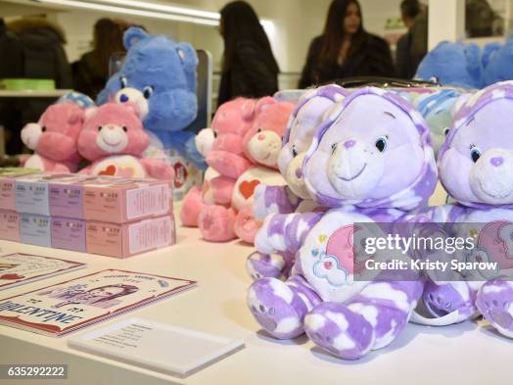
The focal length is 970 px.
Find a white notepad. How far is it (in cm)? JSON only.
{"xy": [157, 347], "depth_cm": 112.4}
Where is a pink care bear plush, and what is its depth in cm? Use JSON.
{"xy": [261, 160], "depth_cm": 151.7}
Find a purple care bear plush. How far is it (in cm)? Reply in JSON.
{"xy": [351, 191], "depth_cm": 114.4}
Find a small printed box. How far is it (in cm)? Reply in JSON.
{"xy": [129, 236], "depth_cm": 147.8}
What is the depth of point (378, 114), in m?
1.172
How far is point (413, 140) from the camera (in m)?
1.166
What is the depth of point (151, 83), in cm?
182.0
